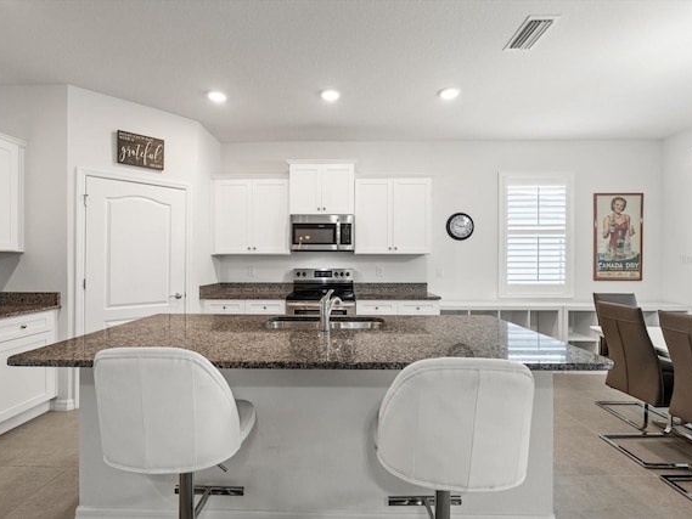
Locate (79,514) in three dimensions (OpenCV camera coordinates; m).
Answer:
(-1.20, 1.15, 1.75)

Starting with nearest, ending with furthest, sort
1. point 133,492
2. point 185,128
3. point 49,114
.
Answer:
point 133,492, point 49,114, point 185,128

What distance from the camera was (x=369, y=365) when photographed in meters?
1.42

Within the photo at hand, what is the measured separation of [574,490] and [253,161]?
169 inches

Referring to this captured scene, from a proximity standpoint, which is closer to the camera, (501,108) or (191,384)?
(191,384)

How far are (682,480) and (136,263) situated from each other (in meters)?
4.24

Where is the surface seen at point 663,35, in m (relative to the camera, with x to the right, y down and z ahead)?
(1.99, -1.41, 2.54)

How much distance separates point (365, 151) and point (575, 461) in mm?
3597

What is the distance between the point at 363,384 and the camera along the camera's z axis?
5.77 ft

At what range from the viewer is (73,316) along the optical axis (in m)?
3.25

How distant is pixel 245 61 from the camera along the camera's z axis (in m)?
2.86

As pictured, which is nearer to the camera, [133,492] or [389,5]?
[133,492]

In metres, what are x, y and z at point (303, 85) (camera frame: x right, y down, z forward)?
(-0.35, -1.43, 3.26)

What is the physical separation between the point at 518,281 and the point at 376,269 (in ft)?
5.59

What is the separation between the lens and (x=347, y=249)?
4.30m

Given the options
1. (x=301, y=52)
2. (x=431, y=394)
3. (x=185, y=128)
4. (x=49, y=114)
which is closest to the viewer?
(x=431, y=394)

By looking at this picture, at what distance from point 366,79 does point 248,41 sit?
3.17ft

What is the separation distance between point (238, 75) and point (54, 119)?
160cm

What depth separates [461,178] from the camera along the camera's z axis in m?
4.78

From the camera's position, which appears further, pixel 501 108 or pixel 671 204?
pixel 671 204

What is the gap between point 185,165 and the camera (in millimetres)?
3978

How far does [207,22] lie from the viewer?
2393 millimetres

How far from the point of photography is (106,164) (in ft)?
11.3
